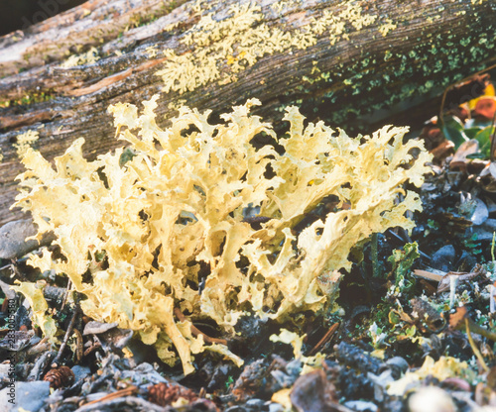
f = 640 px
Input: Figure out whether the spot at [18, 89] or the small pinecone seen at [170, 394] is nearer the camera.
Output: the small pinecone seen at [170, 394]
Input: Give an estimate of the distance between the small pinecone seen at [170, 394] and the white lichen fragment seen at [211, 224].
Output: approximately 3.1 centimetres
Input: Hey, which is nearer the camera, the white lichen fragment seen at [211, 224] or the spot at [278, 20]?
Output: the white lichen fragment seen at [211, 224]
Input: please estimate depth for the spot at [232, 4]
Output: approximately 15.9 centimetres
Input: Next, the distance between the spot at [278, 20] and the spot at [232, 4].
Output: approximately 1.2 centimetres
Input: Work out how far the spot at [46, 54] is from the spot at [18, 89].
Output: approximately 1.3 centimetres
